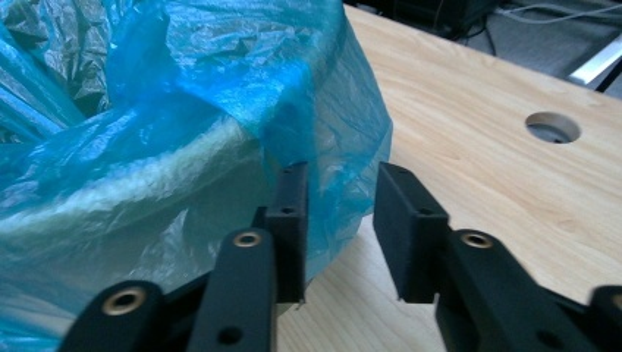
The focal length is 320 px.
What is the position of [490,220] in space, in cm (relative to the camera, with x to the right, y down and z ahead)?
(15.7, 3.9, 27.6)

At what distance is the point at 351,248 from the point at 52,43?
0.256 m

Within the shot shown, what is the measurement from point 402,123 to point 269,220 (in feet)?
1.065

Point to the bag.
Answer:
(182, 110)

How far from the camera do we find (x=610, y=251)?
0.808 ft

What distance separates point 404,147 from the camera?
0.343 metres

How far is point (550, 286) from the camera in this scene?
23.5cm

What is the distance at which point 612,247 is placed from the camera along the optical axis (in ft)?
0.815

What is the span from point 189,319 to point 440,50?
0.490 meters

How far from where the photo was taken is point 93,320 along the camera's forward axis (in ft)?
0.165

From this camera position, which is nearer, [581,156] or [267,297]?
[267,297]

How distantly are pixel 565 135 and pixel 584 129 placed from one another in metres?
0.018

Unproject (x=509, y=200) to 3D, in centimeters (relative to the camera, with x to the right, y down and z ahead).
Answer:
(18.0, 2.2, 28.6)

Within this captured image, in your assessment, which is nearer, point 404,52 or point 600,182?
point 600,182

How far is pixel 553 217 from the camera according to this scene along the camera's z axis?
0.885ft

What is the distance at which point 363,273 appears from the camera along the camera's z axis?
261 mm

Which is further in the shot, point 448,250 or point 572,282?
point 572,282

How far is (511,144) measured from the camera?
12.88 inches
